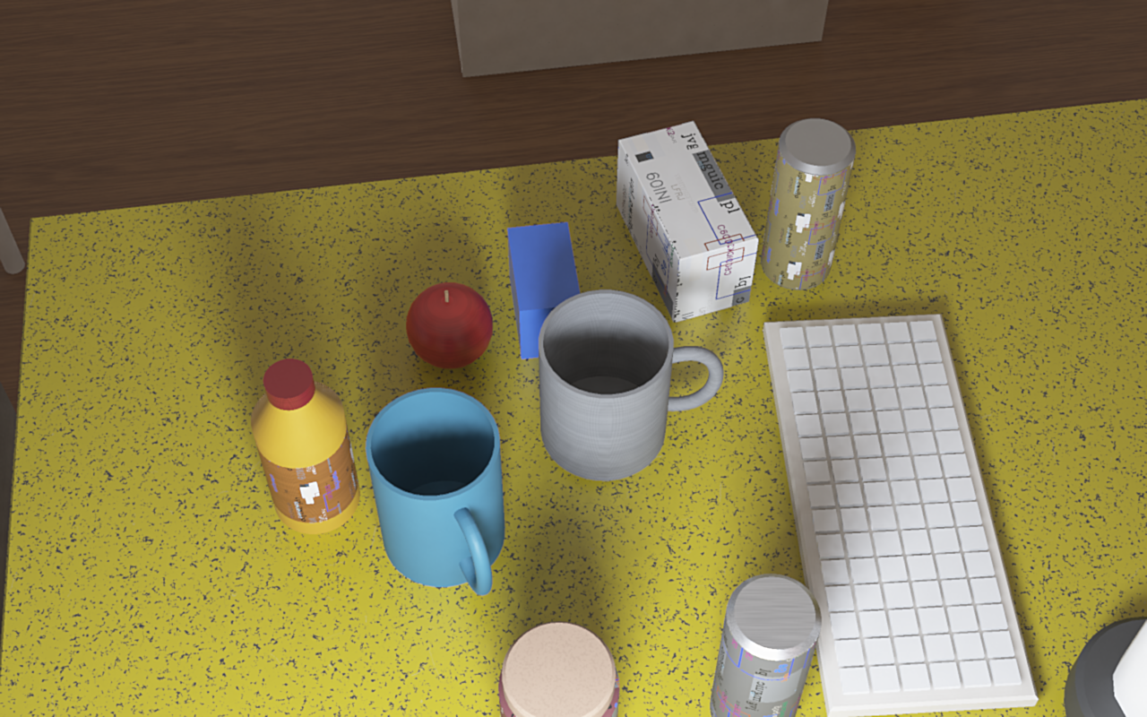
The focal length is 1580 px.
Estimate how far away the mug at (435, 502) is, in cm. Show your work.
Actual span ≈ 13.3 cm
Endpoints: (429, 388), (441, 586)
Apparent span = √((441 - 429)² + (586 - 388)²) = 198 px
Distance from the camera = focal length · actual span / apparent span = 1580 · 13.3 / 198 = 106.1 cm
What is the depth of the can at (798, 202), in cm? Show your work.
Actual span ≈ 5.1 cm
Endpoints: (770, 198), (843, 210)
Apparent span = √((843 - 770)² + (210 - 198)²) = 74 px
Distance from the camera = focal length · actual span / apparent span = 1580 · 5.1 / 74 = 108.9 cm
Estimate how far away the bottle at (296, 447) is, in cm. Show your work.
Actual span ≈ 5.7 cm
Endpoints: (259, 458), (348, 433)
Apparent span = √((348 - 259)² + (458 - 433)²) = 92 px
Distance from the camera = focal length · actual span / apparent span = 1580 · 5.7 / 92 = 97.9 cm
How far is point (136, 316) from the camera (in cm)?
116.3
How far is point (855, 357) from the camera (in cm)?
112.3
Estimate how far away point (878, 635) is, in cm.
99.8
